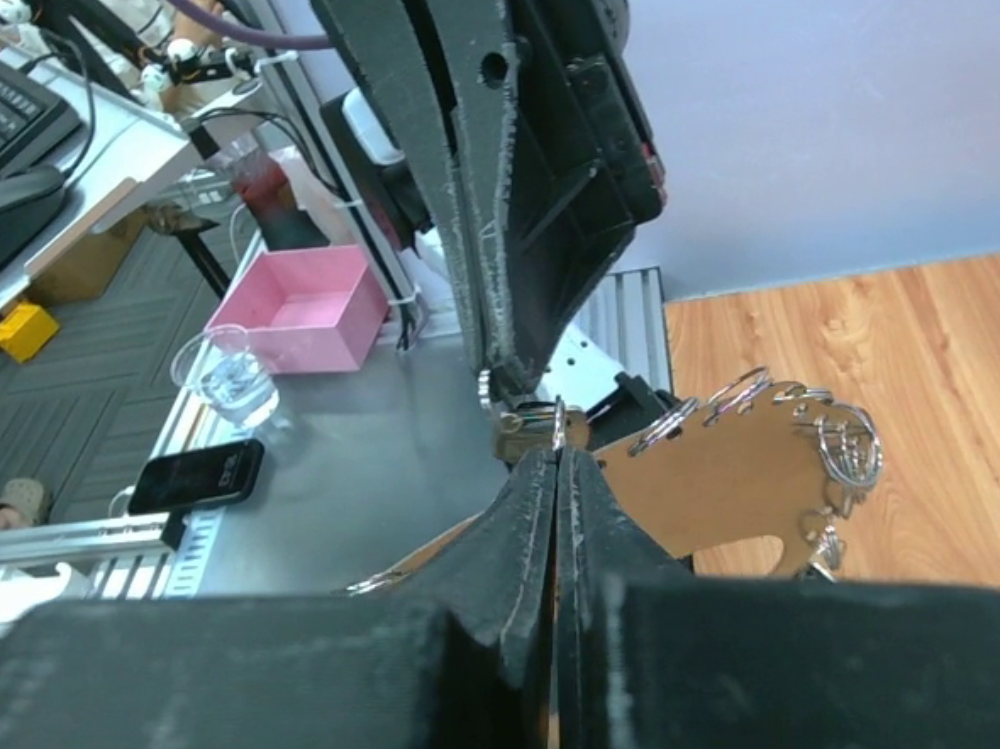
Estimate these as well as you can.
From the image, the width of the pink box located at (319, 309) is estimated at 0.200 m.
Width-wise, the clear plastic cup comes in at 0.073 m.
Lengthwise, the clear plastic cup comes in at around 0.115 m.
